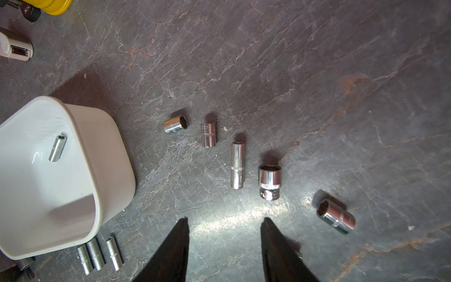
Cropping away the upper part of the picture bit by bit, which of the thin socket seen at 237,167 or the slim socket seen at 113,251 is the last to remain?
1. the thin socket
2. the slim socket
2. the slim socket
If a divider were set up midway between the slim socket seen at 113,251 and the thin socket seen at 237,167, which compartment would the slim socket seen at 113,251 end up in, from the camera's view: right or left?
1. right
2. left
2. left
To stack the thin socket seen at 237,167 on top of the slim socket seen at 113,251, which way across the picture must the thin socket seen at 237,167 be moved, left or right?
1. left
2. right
1. left
